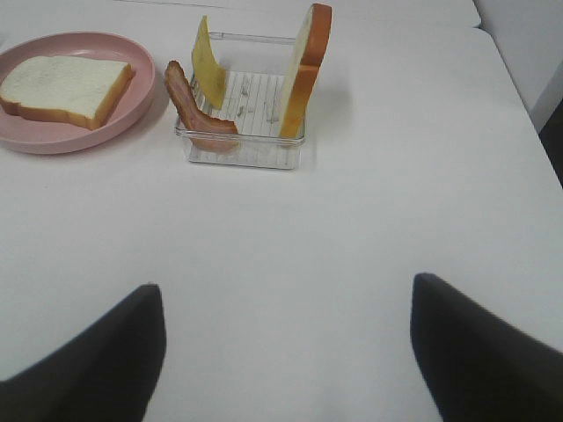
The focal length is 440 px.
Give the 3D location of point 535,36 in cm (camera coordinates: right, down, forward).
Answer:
(31.3, -19.5, 54.8)

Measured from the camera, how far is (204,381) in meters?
0.335

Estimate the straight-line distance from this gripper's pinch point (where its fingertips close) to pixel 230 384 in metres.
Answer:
0.244

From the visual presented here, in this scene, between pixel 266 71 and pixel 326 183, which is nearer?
pixel 326 183

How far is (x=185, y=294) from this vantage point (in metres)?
0.380

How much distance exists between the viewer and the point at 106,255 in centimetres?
40.2

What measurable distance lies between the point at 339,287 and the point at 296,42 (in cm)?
27.1

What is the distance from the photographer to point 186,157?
1.575 ft

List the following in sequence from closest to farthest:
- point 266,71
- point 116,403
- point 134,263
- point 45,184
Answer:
point 116,403
point 134,263
point 45,184
point 266,71

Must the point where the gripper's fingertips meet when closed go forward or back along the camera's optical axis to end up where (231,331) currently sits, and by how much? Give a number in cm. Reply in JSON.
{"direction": "forward", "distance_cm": 24.0}

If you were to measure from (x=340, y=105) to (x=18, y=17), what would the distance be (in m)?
0.490

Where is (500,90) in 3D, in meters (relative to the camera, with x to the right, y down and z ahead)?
(0.286, -0.136, 0.579)

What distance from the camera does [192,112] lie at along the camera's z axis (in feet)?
1.501

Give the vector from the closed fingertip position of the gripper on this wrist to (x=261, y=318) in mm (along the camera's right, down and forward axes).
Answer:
(-17, 72, 248)

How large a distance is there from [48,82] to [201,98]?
6.99 inches

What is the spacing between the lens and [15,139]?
486mm

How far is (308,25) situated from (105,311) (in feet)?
1.068

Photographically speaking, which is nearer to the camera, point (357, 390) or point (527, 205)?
point (357, 390)

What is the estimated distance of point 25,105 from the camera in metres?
0.491

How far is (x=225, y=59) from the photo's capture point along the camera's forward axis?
1.903 ft

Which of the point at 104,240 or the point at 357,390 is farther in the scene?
the point at 104,240

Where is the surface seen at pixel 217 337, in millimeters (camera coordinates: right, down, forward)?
(-52, 115, 357)

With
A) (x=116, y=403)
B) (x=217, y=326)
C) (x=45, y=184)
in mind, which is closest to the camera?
(x=116, y=403)

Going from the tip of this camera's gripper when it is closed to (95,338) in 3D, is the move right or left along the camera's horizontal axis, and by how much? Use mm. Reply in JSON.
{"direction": "left", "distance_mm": 37}

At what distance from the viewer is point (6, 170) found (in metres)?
0.462

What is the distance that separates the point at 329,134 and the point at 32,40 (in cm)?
39.1

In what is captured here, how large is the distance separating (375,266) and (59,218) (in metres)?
0.303
